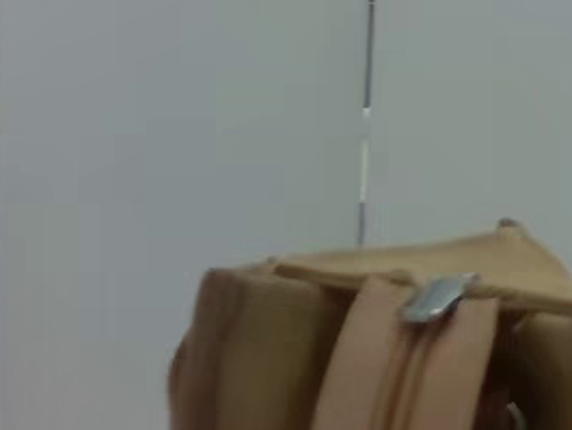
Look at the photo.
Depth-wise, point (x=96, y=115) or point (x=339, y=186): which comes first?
point (x=96, y=115)
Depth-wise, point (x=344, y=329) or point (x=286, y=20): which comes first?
point (x=344, y=329)
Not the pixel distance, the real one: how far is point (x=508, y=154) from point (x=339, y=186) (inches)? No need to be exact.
5 in
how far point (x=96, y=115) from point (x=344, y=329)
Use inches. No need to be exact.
17 in
